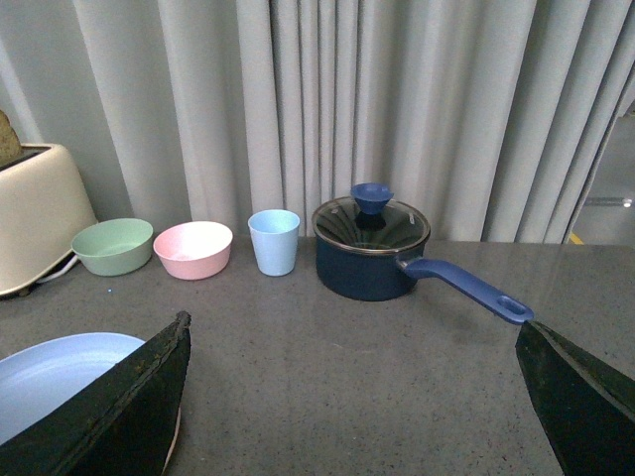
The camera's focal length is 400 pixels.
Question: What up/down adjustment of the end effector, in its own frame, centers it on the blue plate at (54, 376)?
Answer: down: 25.8 centimeters

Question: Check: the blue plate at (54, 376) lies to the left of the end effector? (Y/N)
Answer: Y

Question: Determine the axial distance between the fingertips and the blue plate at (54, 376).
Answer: 20.9 centimeters

